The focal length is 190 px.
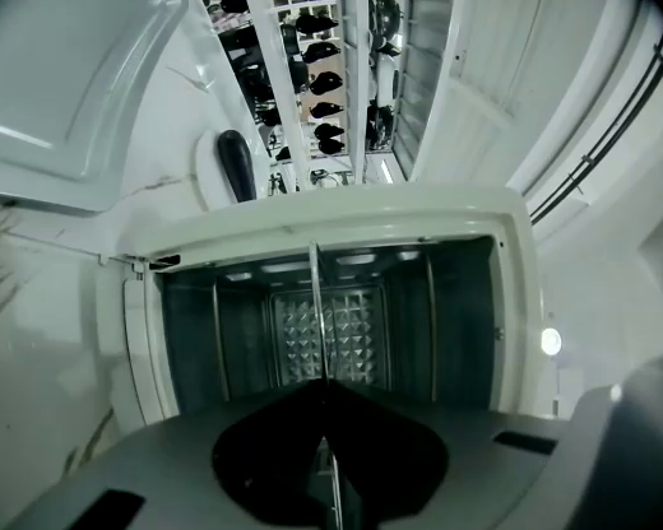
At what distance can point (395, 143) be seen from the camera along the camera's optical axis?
64.10 inches

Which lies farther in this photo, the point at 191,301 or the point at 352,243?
the point at 191,301

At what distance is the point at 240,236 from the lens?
0.307ft

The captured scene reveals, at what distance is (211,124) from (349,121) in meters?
1.404

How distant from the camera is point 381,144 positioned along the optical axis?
1193 millimetres

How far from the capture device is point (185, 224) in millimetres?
93

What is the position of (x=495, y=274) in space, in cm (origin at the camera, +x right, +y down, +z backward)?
(9.5, 0.3, -9.4)

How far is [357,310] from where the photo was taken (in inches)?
12.52

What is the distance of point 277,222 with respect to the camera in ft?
0.298

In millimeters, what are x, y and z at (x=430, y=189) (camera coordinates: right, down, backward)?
(50, -39, -92)

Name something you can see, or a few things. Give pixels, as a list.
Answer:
- thin wire rack (318, 314)

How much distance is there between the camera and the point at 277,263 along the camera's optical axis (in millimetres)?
128

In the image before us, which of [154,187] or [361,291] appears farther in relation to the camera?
[361,291]

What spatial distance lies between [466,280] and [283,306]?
277mm

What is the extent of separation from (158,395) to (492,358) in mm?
213

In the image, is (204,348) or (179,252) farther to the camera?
(204,348)

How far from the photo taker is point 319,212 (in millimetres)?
91

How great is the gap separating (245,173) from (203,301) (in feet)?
0.680
